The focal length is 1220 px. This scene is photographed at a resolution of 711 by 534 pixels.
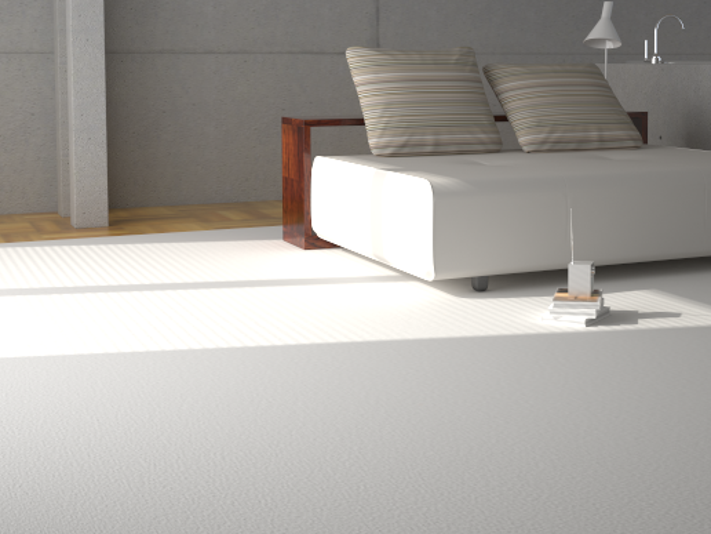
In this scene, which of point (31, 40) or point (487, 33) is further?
point (487, 33)

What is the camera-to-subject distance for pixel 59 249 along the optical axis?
6945mm

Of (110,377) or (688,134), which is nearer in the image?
(110,377)

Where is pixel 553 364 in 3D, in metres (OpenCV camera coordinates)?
(0.68, 0.33, 4.18)

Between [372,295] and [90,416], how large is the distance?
194 centimetres

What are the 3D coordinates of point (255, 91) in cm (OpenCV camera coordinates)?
(-73, -129, 899)

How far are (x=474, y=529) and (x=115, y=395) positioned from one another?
5.12ft

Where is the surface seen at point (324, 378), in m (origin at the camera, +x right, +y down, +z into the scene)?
(-0.10, 0.36, 4.08)

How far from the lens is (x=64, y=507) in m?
3.00

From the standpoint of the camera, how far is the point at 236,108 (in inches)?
353

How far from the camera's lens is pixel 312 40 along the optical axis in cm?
908

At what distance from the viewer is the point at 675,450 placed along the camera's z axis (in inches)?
128

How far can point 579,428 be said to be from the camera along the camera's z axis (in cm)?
347

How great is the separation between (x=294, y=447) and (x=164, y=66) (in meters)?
5.81

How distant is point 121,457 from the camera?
334 centimetres

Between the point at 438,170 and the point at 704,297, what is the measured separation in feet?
4.48

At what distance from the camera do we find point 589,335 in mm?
4593

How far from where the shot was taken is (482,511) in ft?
9.43

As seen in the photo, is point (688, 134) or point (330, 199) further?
point (688, 134)

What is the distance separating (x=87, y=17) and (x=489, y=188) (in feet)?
11.1

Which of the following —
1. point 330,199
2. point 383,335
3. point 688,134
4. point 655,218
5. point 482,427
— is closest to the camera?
point 482,427

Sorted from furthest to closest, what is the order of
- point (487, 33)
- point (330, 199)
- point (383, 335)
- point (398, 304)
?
point (487, 33) → point (330, 199) → point (398, 304) → point (383, 335)

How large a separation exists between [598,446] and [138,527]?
48.3 inches
